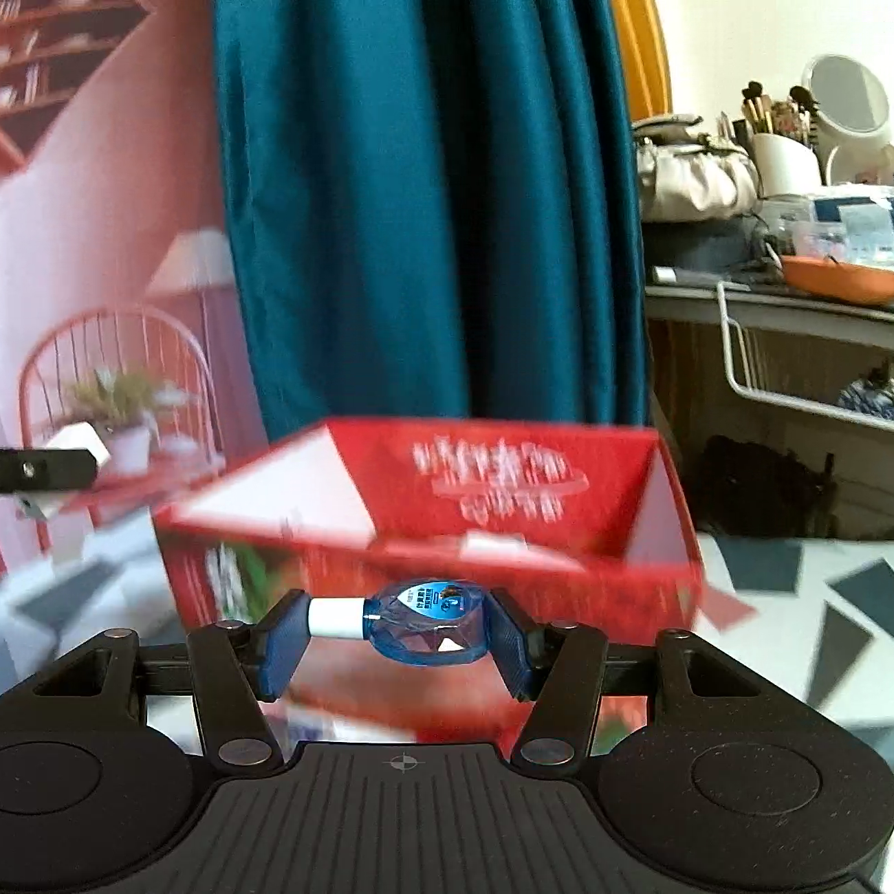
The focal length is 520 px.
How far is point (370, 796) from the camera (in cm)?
4.9
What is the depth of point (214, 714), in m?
0.064
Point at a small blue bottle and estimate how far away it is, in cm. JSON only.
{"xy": [415, 622], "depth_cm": 13.2}
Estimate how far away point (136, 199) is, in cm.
80.6
